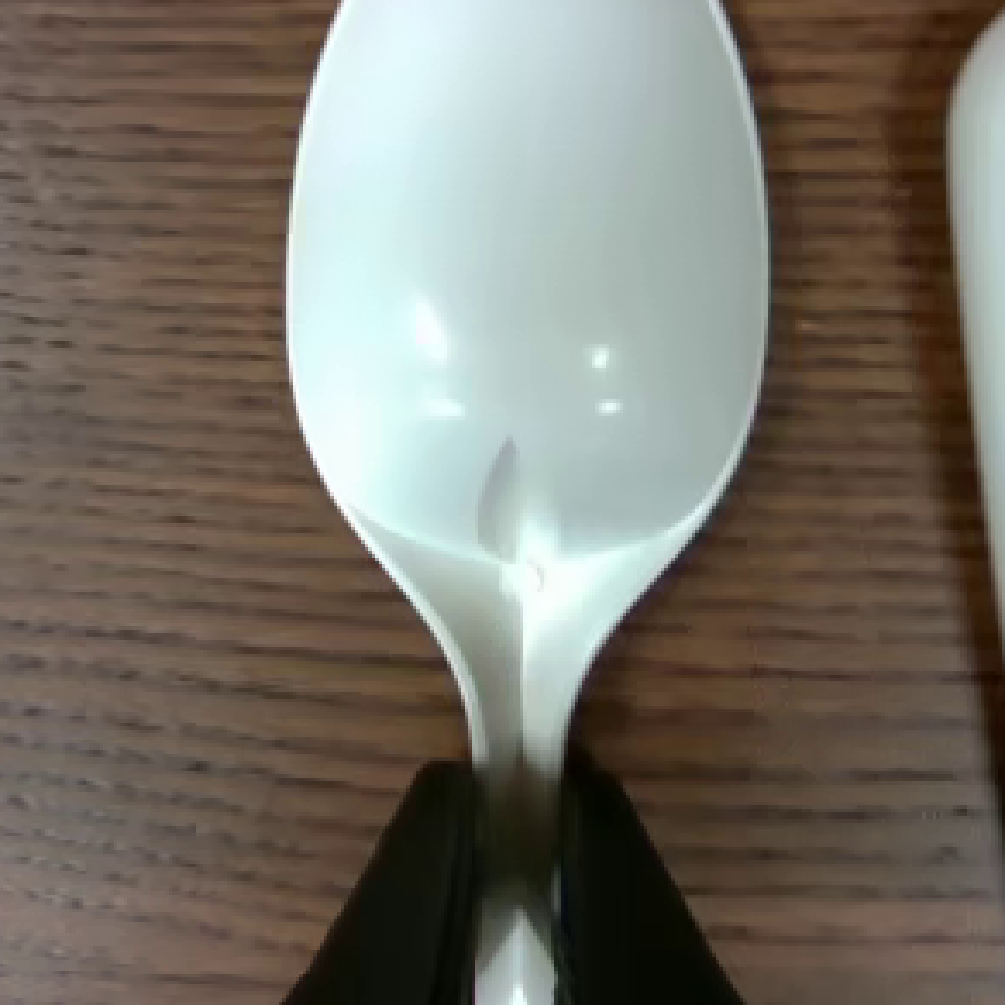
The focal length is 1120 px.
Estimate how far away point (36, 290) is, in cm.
9.1
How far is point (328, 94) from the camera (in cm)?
8.5
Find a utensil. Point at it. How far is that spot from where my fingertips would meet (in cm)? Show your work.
Where the fingertips would meet: at (513, 819), depth ≈ 9.5 cm
Utensil: at (531, 263), depth ≈ 8.5 cm
Forward = object depth − fingertip depth = 8.5 − 9.5 = -1.0 cm
Right of the fingertips ≈ 0.1 cm
Down from the fingertips ≈ -4.6 cm
Total distance = √(forward² + right² + down²) = √((-1.0)² + 0.1² + (-4.6)²) = 4.7 cm
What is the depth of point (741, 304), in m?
0.086
